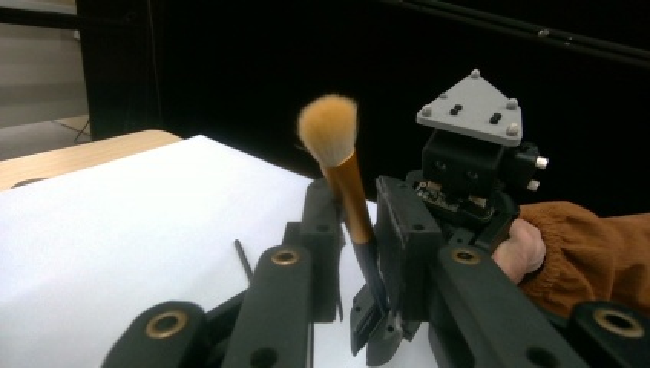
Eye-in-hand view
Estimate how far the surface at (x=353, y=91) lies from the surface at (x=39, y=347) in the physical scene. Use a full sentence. As the crow flies, the surface at (x=39, y=347) to the surface at (x=353, y=91) is 98.4 centimeters.
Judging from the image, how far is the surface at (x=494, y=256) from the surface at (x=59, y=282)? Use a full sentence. The distance from the surface at (x=494, y=256) to the surface at (x=59, y=282) is 31.8 centimeters.
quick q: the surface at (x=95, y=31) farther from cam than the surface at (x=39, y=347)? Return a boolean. true
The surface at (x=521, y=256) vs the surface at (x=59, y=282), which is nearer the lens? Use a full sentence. When the surface at (x=521, y=256) and the surface at (x=59, y=282) are compared by distance to the camera, the closer is the surface at (x=521, y=256).
